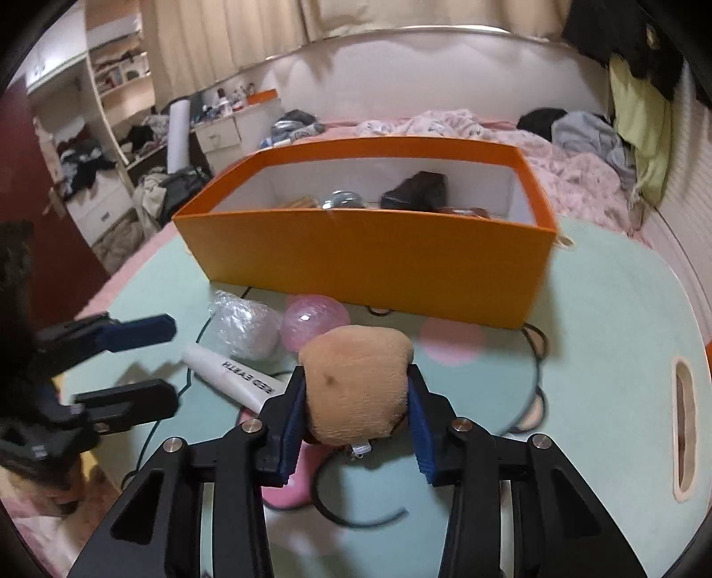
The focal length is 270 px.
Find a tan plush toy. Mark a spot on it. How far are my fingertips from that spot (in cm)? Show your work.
Where the fingertips would meet: at (357, 377), depth ≈ 12.9 cm
Tan plush toy: at (354, 366), depth ≈ 10.1 cm
Forward = object depth - fingertip depth = 10.1 - 12.9 = -2.8 cm
Right of the fingertips ≈ -0.1 cm
Down from the fingertips ≈ -1.3 cm
Total distance = √(forward² + right² + down²) = √((-2.8)² + (-0.1)² + (-1.3)²) = 3.1 cm
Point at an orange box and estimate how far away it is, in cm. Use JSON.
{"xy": [471, 270], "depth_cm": 11.2}
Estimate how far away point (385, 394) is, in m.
0.094
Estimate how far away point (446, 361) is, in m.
0.133
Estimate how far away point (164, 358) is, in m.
0.164
